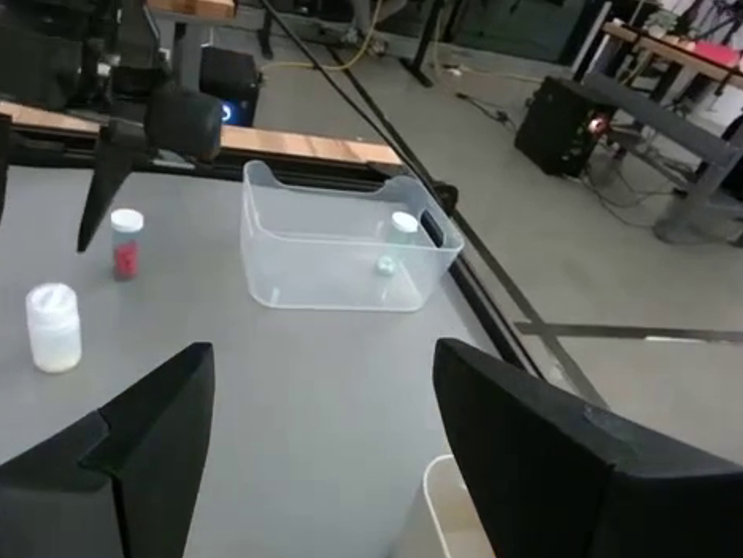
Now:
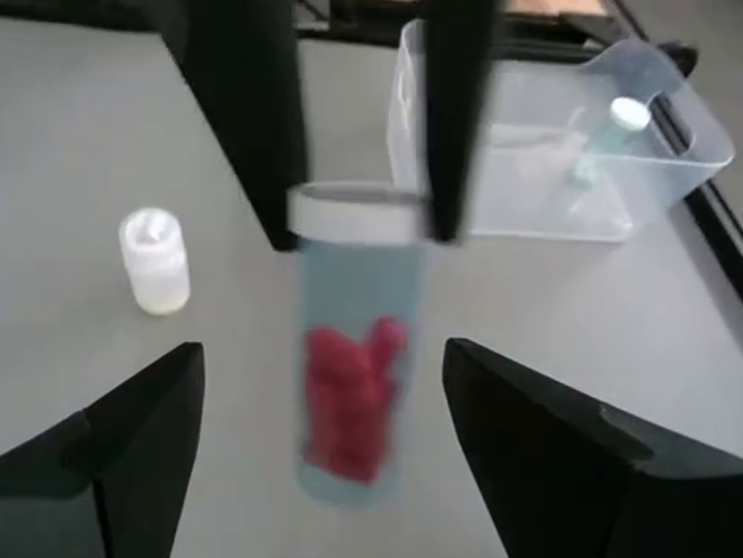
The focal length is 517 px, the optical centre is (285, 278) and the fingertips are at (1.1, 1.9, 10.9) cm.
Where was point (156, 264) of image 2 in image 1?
[57, 323]
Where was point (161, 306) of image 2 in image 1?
[57, 363]
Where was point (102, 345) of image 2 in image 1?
[4, 397]
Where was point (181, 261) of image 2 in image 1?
[77, 324]
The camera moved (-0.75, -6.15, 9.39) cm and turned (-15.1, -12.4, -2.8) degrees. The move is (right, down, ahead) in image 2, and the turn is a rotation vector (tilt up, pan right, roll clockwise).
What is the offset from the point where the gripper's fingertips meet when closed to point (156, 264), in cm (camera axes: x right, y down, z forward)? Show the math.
Same point in image 1: (57, 323)
Lens distortion: small
Without the rotation = (57, 323) rotated by (15.1, 12.4, 2.8) degrees = (181, 179)
Parallax in y = 179 - 264 = -85 px
Pixels from centre = 179 - 278 = -99 px
Depth = (focal length * move down - pixels from centre * move ahead) / parallax = (517 * (-6.15) - (-99) * 9.39) / (-85) = (-3179.55 - (-929.61)) / (-85) = -2249.94 / (-85) = 26.5 cm
Right of the camera = (x - centre x) * depth / focal length = (156 - 285) * 26.5 / 517 = -6.6 cm
Down from the camera = (y - centre y) * depth / focal length = (264 - 278) * 26.5 / 517 = -0.7 cm
Offset = (right, down, depth) - fingertips = (-6.6, -0.7, 26.5) - (1.1, 1.9, 10.9) = (-7.7, -2.6, 15.6) cm
Is that point where the fingertips would close? no
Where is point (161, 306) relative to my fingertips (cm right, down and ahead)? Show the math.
Same point in image 1: (57, 363)
Lens distortion: small
Without the rotation = (57, 363) rotated by (15.1, 12.4, 2.8) degrees = (182, 216)
Parallax in y = 216 - 306 = -90 px
Pixels from centre = 216 - 278 = -62 px
Depth = (focal length * move down - pixels from centre * move ahead) / parallax = (517 * (-6.15) - (-62) * 9.39) / (-90) = (-3179.55 - (-582.18)) / (-90) = -2597.37 / (-90) = 28.9 cm
Right of the camera = (x - centre x) * depth / focal length = (161 - 285) * 28.9 / 517 = -6.9 cm
Down from the camera = (y - centre y) * depth / focal length = (306 - 278) * 28.9 / 517 = 1.6 cm
Offset = (right, down, depth) - fingertips = (-6.9, 1.6, 28.9) - (1.1, 1.9, 10.9) = (-8.0, -0.3, 18.0) cm
Is that point where the fingertips would close? no
